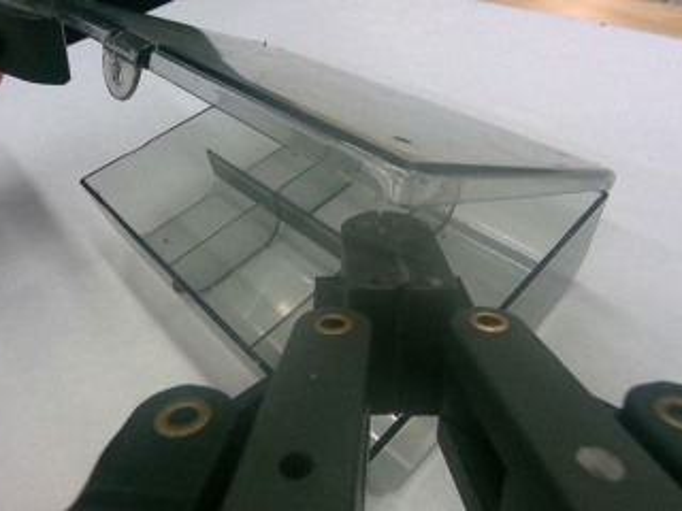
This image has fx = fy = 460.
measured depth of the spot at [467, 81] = 30 centimeters
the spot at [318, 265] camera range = 21 centimeters
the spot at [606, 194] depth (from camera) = 16 centimeters
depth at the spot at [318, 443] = 5 centimeters
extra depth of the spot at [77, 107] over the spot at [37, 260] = 11 centimeters
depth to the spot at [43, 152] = 32 centimeters
